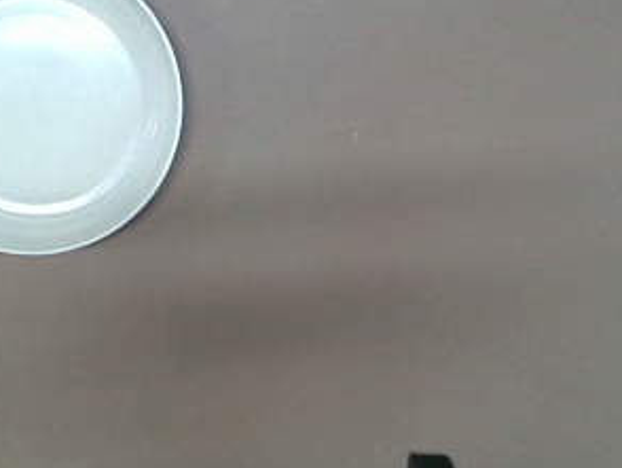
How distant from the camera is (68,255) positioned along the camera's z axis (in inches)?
21.57

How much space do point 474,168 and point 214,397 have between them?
23.8 cm

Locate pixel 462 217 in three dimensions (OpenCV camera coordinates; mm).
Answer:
(101, -12, 567)

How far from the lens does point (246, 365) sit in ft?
1.89

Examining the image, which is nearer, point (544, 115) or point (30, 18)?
point (30, 18)

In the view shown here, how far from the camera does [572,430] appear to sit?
0.61 m

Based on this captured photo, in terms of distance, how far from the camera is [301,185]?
0.55m

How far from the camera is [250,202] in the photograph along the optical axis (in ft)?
1.81

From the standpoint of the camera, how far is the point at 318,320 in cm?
57.4

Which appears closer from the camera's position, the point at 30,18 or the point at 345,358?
the point at 30,18

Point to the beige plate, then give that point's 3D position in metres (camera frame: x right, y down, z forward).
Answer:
(28,100), at (-0.186, -0.088, 0.519)

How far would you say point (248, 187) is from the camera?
0.55 metres

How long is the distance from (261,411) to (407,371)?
106 millimetres

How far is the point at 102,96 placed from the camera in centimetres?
52.2

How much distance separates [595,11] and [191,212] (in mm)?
297

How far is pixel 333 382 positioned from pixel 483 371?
10.5 centimetres

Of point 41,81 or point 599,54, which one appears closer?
point 41,81

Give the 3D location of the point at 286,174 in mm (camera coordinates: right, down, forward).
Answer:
(-17, -40, 549)
